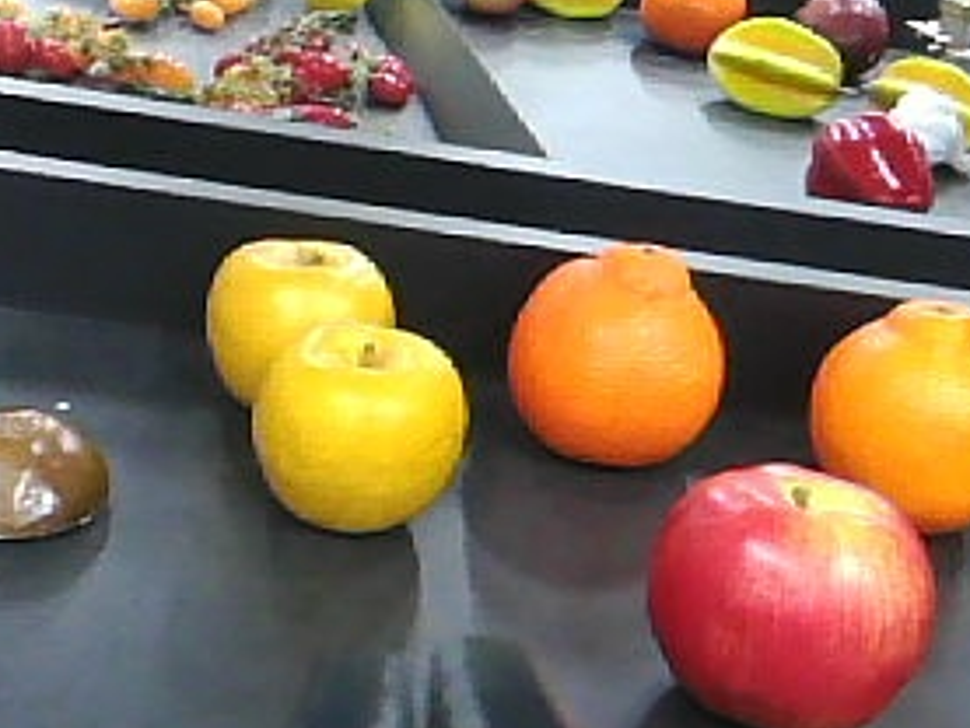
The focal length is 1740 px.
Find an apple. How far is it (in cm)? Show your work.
Location: (793, 586)
Edges: (653, 560), (928, 644)
Size in pixels = √((928 - 653)² + (644 - 560)²) = 288 px
Physical size ≈ 9.3 cm
Distance = focal length × physical size / size in pixels = 1740 × 9.3 / 288 = 56.2 cm
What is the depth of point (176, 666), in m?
0.577
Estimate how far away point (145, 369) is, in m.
0.783
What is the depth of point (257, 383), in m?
0.726
